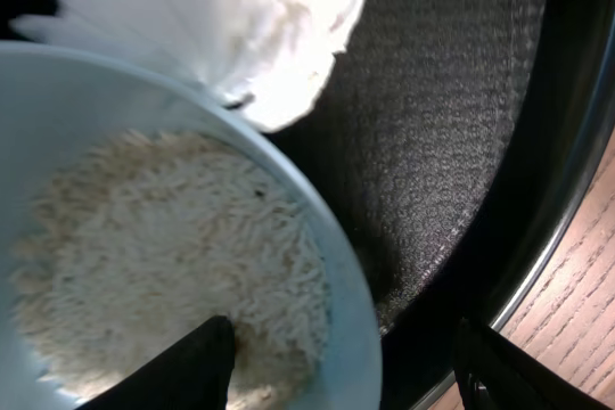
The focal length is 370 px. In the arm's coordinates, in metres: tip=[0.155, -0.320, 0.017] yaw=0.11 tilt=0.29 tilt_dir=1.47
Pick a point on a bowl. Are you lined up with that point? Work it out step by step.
Bowl: at (64, 96)
Where the gripper would land: (342, 336)
Offset right in the image ~ -0.060 m
Offset up in the image ~ 0.059 m
Image right, in the arm's axes = (cos(yaw), sin(yaw)) = (cos(0.11), sin(0.11)) = (0.994, 0.110)
Image up, in the arm's axes = (-sin(yaw), cos(yaw)) = (-0.110, 0.994)
Move = offset right * image right + offset up * image up = -0.060 * (0.994, 0.110) + 0.059 * (-0.110, 0.994) = (-0.066, 0.052) m
Target = tip + move = (0.155, -0.320) + (-0.066, 0.052) = (0.089, -0.268) m
Length of the move = sqrt((-0.066)**2 + 0.052**2) = 0.084 m
Lined up (within 0.02 m)? 0.084 >= 0.02, so no
